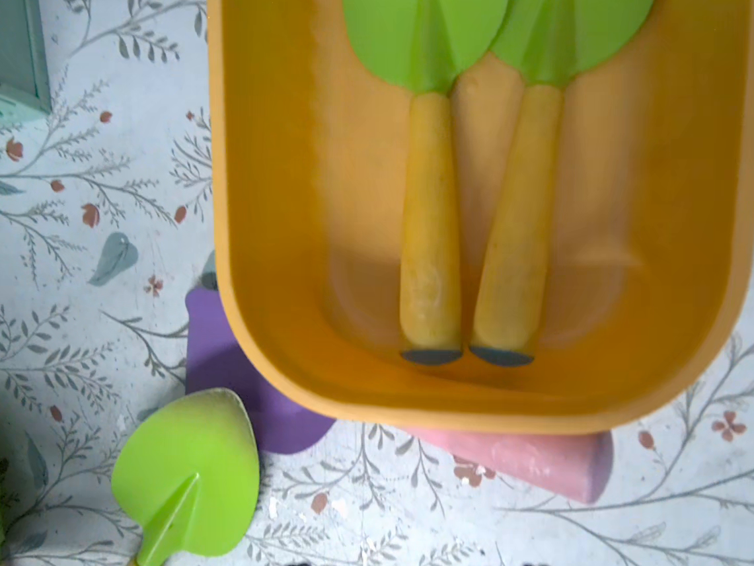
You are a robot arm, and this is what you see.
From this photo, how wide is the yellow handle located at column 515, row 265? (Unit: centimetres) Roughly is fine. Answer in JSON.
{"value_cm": 2}
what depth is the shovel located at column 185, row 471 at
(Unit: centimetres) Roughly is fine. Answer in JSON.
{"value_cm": 23}
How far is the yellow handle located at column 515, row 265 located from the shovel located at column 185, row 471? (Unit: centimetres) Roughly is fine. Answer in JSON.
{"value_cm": 19}
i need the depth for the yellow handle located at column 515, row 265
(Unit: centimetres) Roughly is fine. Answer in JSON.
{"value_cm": 16}
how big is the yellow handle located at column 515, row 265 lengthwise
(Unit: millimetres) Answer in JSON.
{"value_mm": 103}
